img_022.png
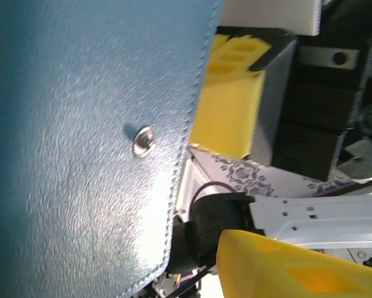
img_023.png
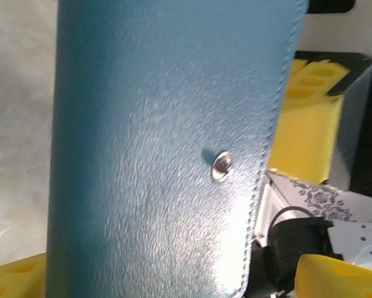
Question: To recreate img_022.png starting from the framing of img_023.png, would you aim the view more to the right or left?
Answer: Right

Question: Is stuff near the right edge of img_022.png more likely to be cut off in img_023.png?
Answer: Yes

